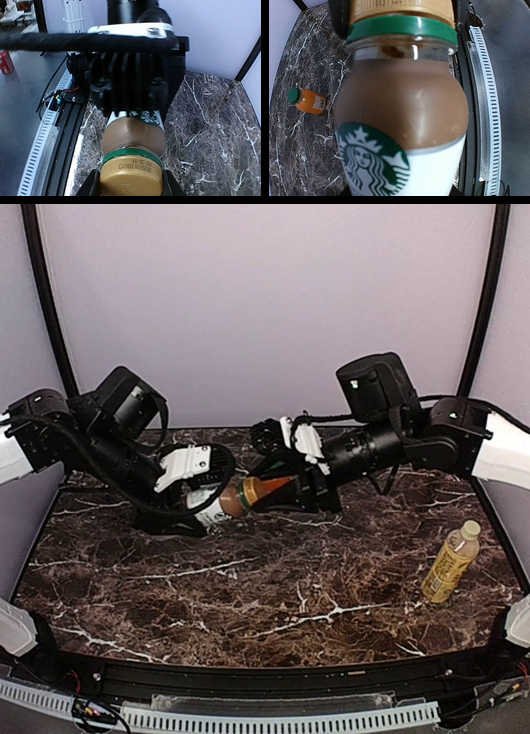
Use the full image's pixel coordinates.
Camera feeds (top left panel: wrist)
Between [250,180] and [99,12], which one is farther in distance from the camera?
[99,12]

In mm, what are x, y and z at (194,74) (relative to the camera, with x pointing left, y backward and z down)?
(-287, -671, -106)

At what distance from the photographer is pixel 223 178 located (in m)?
0.378

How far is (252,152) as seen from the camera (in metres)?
0.437

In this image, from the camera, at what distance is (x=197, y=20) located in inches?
21.30

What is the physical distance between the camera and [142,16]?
0.396ft

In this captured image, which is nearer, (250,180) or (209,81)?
(250,180)

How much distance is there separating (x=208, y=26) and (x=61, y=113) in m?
0.643

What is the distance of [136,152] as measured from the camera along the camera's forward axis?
8.7cm

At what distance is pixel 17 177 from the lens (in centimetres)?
31.4

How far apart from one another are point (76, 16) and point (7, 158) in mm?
442

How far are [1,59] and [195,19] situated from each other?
789 mm

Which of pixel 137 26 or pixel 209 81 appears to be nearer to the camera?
pixel 137 26

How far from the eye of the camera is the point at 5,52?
47.8 centimetres

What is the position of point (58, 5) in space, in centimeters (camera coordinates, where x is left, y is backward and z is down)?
(30.1, -53.5, -38.4)

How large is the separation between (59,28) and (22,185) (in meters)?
0.624

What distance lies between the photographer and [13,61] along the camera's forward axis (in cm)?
60.1
